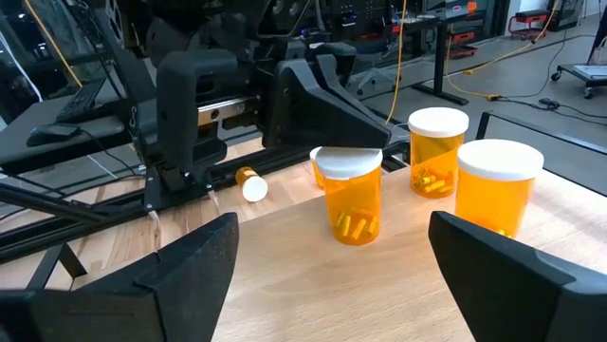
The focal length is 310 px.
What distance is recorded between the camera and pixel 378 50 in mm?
2419

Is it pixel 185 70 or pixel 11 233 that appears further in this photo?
pixel 11 233

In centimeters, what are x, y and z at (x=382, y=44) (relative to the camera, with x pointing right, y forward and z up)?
(56.7, 239.2, 98.6)

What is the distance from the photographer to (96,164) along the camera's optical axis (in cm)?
82.1

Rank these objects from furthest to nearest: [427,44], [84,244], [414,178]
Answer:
[427,44] → [84,244] → [414,178]

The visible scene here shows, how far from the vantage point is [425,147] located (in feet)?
0.804

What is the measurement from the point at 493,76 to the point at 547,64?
72.3 centimetres

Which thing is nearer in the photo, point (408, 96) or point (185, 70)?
point (185, 70)

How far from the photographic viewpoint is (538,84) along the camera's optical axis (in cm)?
305.0

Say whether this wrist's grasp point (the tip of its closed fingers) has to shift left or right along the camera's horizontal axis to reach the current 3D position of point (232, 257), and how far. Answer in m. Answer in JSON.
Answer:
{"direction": "left", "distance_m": 0.035}

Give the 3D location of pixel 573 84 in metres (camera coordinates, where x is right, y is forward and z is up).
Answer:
(2.546, 2.953, 0.841)

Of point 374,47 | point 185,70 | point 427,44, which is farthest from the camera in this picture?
point 427,44

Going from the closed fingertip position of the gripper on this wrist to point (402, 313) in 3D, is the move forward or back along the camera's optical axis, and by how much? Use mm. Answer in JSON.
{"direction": "forward", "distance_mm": 72}

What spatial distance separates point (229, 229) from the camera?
0.095 meters

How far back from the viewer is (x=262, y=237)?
0.249 metres

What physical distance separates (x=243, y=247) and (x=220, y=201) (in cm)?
32.9

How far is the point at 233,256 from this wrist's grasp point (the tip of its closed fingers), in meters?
0.038

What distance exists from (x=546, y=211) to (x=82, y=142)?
39.50 inches

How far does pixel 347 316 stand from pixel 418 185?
0.134 metres

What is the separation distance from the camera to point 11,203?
479 millimetres

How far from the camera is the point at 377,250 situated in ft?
0.736

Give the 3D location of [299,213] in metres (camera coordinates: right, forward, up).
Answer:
(-0.009, 0.268, -0.036)

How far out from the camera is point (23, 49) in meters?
2.435

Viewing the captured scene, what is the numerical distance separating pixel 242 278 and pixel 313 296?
0.174 ft

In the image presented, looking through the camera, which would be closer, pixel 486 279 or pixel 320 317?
pixel 486 279

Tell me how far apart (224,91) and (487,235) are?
155 millimetres

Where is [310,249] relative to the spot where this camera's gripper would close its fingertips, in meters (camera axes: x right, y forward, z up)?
(-0.010, 0.124, -0.040)
